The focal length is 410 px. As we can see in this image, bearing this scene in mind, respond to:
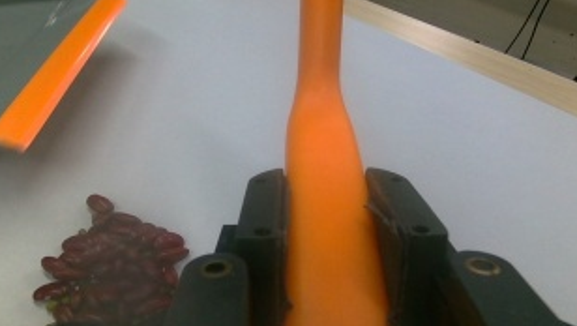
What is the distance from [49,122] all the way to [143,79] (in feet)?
0.23

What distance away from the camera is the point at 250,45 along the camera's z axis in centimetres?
34.3

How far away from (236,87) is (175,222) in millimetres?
128

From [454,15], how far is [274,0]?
1.13 meters

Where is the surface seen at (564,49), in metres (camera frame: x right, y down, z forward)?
(0.810, -0.332, 1.194)

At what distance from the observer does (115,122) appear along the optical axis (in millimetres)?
255

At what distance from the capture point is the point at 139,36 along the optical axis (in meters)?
0.35

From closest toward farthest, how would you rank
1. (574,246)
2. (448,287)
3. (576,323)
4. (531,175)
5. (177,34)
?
(448,287)
(576,323)
(574,246)
(531,175)
(177,34)

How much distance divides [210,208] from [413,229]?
5.64 inches

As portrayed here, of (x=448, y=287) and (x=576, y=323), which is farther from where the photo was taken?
(x=576, y=323)

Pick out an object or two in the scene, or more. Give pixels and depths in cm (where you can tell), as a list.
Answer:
- handle [319,68]
- beans [115,255]: 17.7 cm

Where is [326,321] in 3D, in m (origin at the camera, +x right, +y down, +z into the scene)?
(0.007, 0.030, 0.075)

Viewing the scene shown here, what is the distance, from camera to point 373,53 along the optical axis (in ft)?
1.13

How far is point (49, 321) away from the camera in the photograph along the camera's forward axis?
157 mm

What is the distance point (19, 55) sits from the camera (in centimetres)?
23.7

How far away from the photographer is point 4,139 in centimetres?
18.1

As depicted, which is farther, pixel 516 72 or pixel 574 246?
pixel 516 72

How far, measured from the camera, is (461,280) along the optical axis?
0.213 ft
